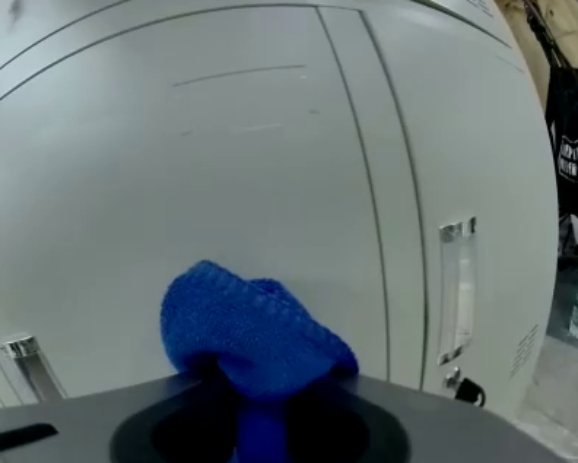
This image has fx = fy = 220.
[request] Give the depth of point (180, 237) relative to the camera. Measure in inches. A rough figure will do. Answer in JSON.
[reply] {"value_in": 4}
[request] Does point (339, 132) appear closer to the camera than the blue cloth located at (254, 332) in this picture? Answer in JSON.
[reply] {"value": false}
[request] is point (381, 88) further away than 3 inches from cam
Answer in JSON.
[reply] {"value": true}
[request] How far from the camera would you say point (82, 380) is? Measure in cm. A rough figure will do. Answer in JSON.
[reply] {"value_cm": 8}
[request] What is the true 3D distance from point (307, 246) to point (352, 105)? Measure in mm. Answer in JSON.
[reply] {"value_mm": 78}
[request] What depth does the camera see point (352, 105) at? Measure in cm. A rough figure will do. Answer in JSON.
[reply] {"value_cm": 11}
